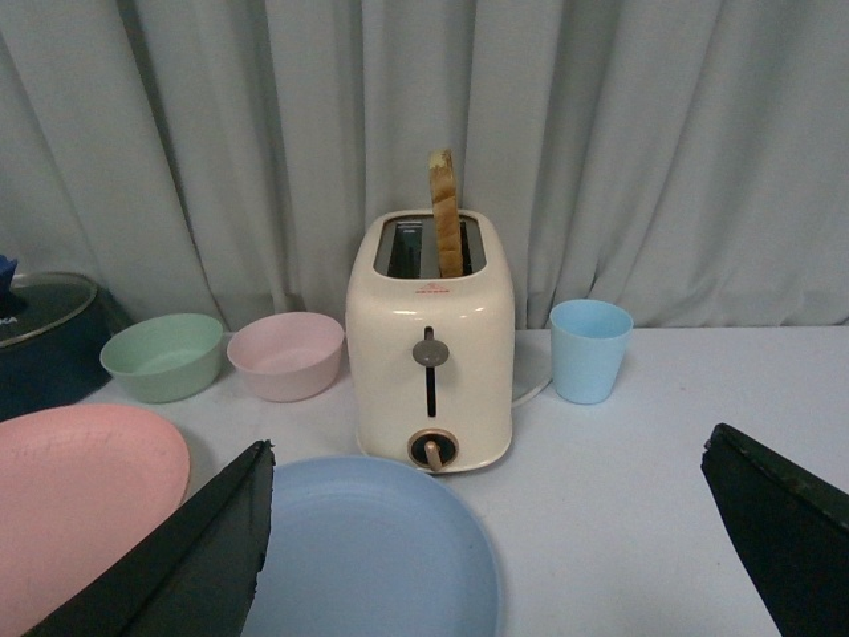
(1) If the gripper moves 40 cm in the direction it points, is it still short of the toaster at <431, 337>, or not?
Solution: no
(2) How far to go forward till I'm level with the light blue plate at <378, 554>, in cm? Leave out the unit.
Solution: 16.4
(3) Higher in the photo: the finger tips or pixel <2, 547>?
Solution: the finger tips
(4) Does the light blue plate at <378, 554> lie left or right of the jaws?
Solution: left
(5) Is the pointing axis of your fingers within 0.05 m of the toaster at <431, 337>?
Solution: no
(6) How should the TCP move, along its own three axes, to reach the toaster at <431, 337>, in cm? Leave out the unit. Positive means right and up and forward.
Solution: (-0.4, -11.7, 23.0)
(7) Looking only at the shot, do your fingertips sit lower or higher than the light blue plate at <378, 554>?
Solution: higher
